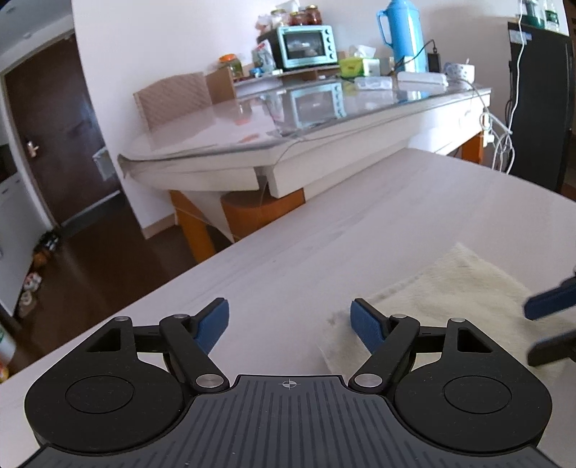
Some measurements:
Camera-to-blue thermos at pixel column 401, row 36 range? approx. 67.2 cm
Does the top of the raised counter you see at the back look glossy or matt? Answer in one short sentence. It looks glossy, with reflections showing on its surface.
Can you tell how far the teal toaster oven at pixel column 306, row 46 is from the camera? approx. 139.7 cm
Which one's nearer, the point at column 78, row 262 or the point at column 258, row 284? the point at column 258, row 284
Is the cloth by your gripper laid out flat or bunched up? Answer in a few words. Bunched up
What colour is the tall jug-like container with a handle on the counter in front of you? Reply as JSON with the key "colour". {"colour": "blue"}
